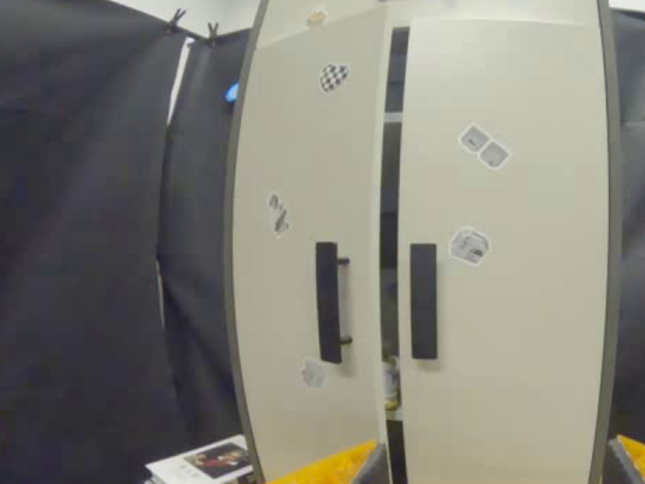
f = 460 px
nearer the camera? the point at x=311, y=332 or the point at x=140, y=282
point at x=311, y=332
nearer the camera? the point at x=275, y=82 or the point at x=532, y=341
point at x=532, y=341
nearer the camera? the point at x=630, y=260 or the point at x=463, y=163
point at x=463, y=163
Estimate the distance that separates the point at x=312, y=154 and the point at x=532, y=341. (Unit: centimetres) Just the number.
35.2
